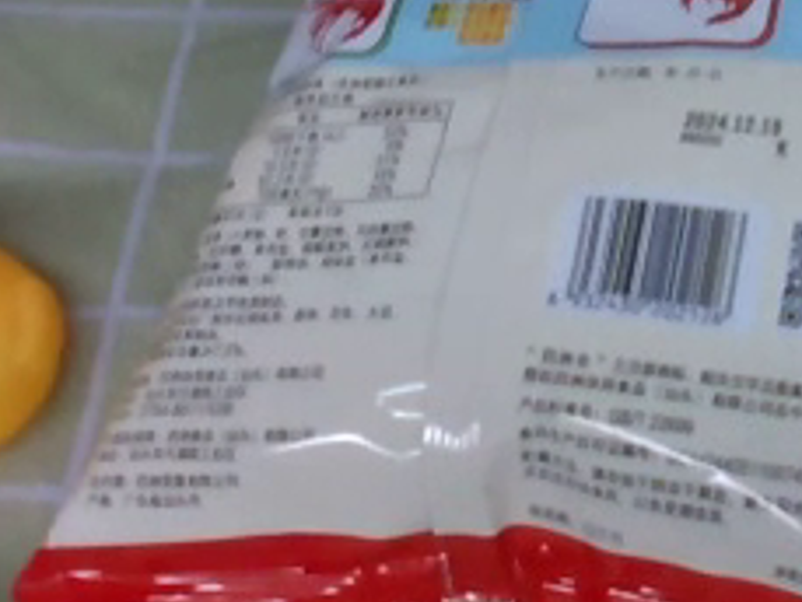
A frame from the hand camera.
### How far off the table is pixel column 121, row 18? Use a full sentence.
Pixel column 121, row 18 is 0.0 cm above the table.

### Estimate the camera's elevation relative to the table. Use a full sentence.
The lens's height over the table is 34.6 cm.

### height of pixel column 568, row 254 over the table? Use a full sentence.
Measured up from the table, pixel column 568, row 254 is at 6.4 cm.

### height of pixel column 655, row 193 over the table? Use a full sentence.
Pixel column 655, row 193 is 6.6 cm above the table.

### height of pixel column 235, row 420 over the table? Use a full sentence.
Measured up from the table, pixel column 235, row 420 is at 4.7 cm.

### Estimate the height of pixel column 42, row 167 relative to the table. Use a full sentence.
Relative to the table, the height of pixel column 42, row 167 is 0.0 cm.

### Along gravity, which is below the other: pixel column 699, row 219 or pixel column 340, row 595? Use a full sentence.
Of pixel column 699, row 219 and pixel column 340, row 595, pixel column 340, row 595 is lower.

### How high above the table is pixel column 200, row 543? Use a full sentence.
Measured up from the table, pixel column 200, row 543 is at 3.5 cm.

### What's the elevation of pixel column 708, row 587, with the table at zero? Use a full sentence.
Relative to the table, the height of pixel column 708, row 587 is 4.1 cm.

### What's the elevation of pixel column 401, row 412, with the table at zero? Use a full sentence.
Pixel column 401, row 412 is 5.2 cm above the table.

